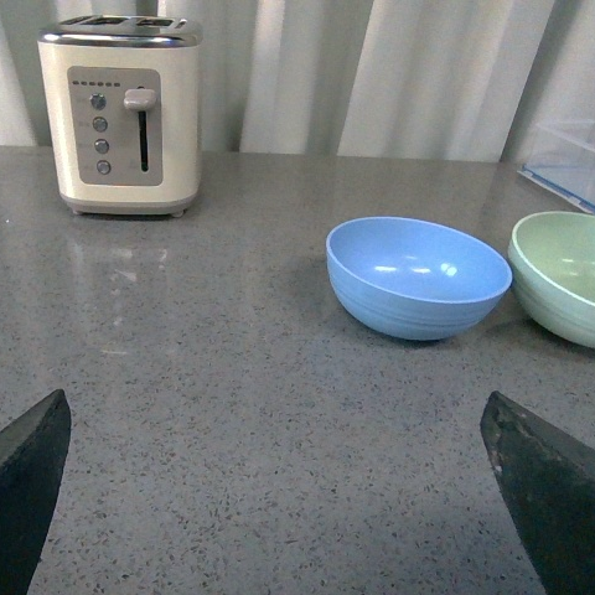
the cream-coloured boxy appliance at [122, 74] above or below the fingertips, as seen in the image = above
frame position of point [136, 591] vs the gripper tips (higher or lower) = lower
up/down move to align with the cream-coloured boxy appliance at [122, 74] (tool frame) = 3cm up
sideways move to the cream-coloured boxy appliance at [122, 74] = 10cm to the left
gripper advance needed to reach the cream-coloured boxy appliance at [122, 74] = 42cm
